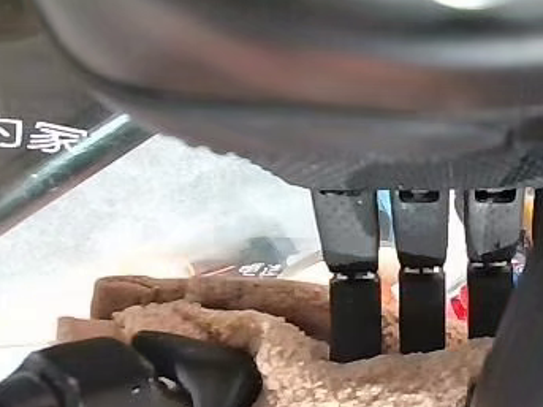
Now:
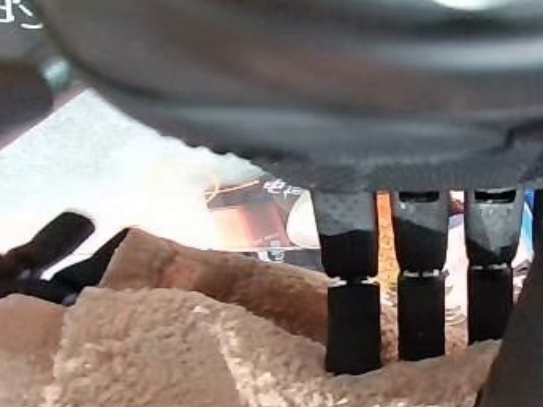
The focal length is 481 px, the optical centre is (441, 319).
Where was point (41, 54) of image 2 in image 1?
[15, 164]
